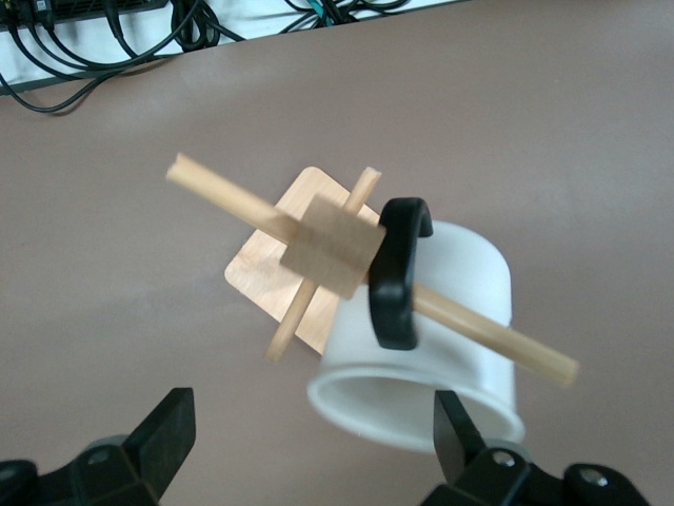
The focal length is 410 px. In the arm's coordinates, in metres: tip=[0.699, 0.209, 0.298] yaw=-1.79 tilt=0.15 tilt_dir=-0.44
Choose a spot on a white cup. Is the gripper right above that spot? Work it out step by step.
White cup: pixel (373, 390)
Where the gripper would land: (316, 394)
Offset right in the picture ≈ 0.029 m
Offset up in the picture ≈ -0.006 m
Picture right, in the arm's axes = (cos(yaw), sin(yaw)) = (cos(-1.79), sin(-1.79)) = (-0.217, -0.976)
Picture up, in the arm's axes = (-sin(yaw), cos(yaw)) = (0.976, -0.217)
Move = offset right × picture right + offset up × picture up = 0.029 × (-0.217, -0.976) + (-0.006) × (0.976, -0.217) = (-0.012, -0.027) m
Goal = tip + move = (0.699, 0.209) + (-0.012, -0.027) = (0.687, 0.182) m
Length of the move = √((-0.012)² + (-0.027)²) = 0.030 m
Lined up (within 0.02 m)? 0.030 ≥ 0.02, so no
